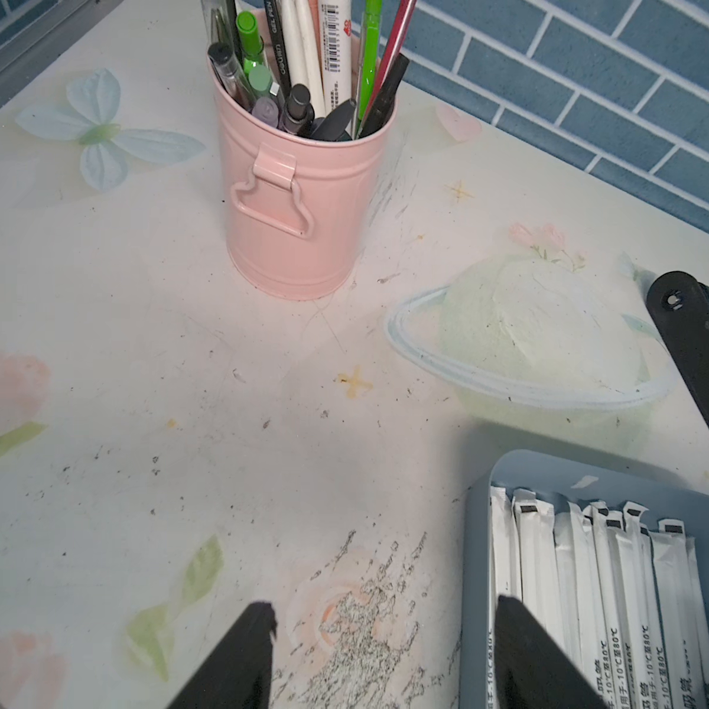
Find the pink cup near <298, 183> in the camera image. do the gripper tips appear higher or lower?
lower

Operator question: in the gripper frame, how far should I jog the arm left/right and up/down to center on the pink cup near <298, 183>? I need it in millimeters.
41 mm to the left / 80 mm up

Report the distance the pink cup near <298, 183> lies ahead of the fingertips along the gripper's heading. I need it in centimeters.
15.3 cm

